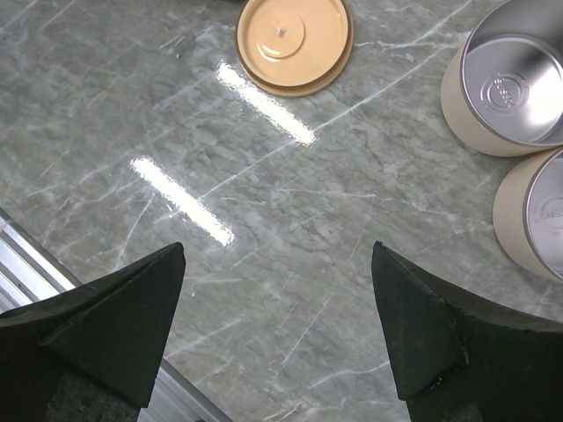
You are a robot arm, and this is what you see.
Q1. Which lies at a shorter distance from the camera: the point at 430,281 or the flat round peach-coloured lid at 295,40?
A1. The point at 430,281

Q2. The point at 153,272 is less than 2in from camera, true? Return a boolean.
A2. False

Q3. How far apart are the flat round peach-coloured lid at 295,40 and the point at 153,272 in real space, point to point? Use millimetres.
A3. 283mm

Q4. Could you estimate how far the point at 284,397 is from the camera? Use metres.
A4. 0.340m

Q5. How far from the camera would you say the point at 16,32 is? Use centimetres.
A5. 38.3cm

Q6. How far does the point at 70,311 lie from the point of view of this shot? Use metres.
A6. 0.077m

